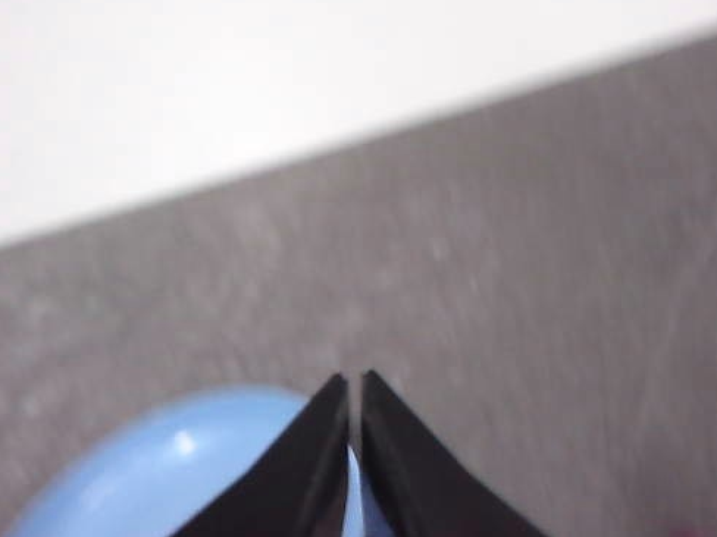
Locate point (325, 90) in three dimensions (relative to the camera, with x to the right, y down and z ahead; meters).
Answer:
(-0.036, -0.195, 0.712)

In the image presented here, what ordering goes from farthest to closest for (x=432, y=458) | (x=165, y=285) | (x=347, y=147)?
(x=347, y=147)
(x=165, y=285)
(x=432, y=458)

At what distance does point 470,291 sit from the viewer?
1.432 feet

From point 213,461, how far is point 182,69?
0.48 meters

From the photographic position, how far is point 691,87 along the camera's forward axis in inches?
22.71

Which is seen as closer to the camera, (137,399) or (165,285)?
(137,399)

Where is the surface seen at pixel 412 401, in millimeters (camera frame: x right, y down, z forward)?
(30, 73, 371)

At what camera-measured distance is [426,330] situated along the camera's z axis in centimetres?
41.8

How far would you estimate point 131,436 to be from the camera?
393mm

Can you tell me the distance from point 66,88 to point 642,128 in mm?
592

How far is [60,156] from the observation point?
771 mm

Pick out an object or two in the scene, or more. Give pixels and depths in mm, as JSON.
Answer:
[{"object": "blue plate", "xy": [165, 493], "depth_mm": 366}]

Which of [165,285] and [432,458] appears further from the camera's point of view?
[165,285]

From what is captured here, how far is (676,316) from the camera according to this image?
358 mm

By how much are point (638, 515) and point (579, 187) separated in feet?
0.93

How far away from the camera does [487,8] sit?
658mm

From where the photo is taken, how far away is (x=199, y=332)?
50.7 cm

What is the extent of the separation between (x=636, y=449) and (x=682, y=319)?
3.58 inches
